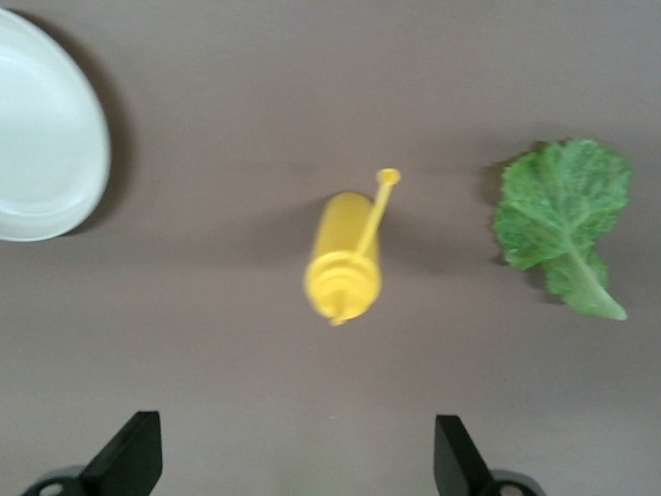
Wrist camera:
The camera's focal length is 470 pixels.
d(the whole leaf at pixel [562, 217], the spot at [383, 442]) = 32 cm
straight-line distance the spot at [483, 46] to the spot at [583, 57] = 8 cm
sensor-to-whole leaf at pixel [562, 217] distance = 40 cm
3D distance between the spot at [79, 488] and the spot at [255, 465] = 50 cm
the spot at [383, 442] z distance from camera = 54 cm
